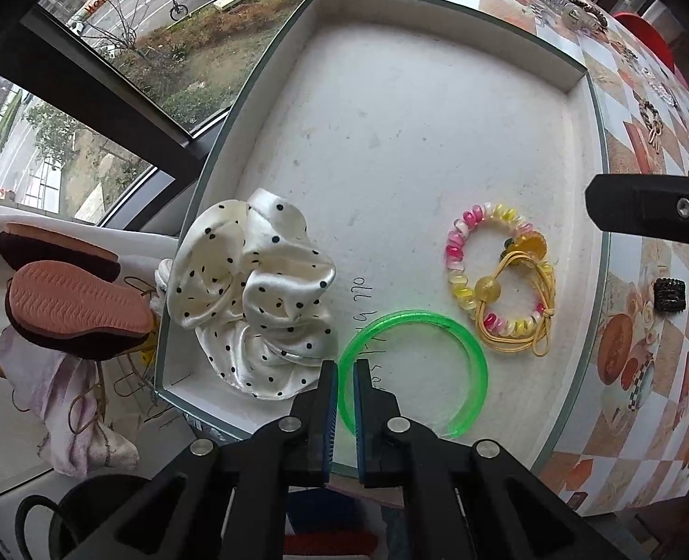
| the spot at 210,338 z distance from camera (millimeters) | 122 |
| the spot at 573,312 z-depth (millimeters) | 126 |
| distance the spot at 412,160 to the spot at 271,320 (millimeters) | 113 |
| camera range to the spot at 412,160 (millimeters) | 148 |
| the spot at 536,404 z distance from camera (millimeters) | 136 |
